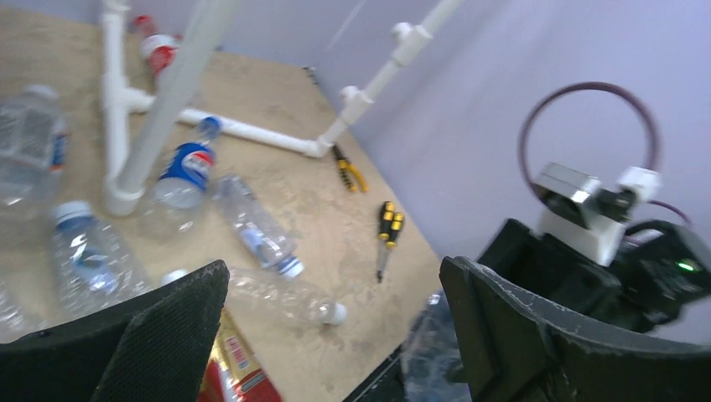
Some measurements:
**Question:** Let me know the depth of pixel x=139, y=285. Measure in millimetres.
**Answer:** 379

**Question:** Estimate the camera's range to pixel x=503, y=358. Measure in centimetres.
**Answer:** 9.3

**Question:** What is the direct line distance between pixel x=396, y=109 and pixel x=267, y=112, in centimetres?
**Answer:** 33.4

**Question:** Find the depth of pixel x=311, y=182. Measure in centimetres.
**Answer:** 70.9

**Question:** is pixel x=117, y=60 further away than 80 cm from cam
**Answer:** No

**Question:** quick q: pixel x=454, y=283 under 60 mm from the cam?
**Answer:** No

